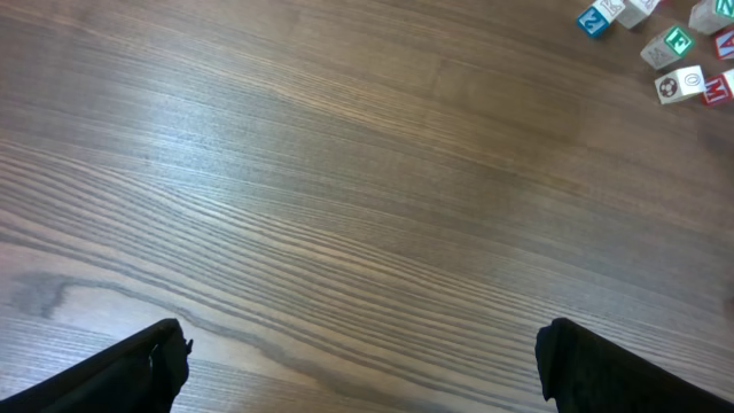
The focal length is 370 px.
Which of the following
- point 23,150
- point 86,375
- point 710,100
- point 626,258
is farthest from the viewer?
point 710,100

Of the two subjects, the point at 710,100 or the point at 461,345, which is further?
the point at 710,100

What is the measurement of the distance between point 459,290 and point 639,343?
211 mm

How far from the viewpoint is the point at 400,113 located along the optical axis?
40.4cm

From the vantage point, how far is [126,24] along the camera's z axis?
383 millimetres

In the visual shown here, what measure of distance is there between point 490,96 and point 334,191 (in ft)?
0.671

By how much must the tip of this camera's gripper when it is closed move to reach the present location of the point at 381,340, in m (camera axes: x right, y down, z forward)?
(0.014, 0.100, 0.282)

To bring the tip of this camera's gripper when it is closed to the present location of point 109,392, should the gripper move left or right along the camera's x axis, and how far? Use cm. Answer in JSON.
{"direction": "left", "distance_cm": 4.8}

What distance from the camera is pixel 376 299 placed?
38.1cm

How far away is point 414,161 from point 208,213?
0.219 metres

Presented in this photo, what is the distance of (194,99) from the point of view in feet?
1.254

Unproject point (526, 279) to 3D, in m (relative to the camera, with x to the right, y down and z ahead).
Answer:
(0.170, 0.077, 0.398)

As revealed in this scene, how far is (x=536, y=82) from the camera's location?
0.424m

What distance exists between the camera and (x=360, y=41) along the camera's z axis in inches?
16.07

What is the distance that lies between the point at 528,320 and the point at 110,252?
42.9cm

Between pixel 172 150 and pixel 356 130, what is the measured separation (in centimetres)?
18.8

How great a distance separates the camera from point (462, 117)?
0.411 metres

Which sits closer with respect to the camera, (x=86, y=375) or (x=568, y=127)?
(x=86, y=375)

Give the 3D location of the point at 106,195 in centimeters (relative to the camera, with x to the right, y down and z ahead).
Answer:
(-25.9, -1.2, 36.4)

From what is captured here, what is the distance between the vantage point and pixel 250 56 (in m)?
0.393

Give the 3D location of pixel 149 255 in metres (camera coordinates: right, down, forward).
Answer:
(-0.215, 0.046, 0.363)

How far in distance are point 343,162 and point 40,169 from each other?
296 millimetres

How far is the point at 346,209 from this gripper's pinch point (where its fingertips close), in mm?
294

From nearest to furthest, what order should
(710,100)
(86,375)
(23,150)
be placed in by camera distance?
1. (86,375)
2. (23,150)
3. (710,100)

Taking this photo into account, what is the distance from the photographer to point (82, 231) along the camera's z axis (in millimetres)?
359

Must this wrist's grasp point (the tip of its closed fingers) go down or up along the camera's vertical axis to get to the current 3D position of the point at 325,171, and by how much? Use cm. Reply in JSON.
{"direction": "up", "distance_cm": 7.2}
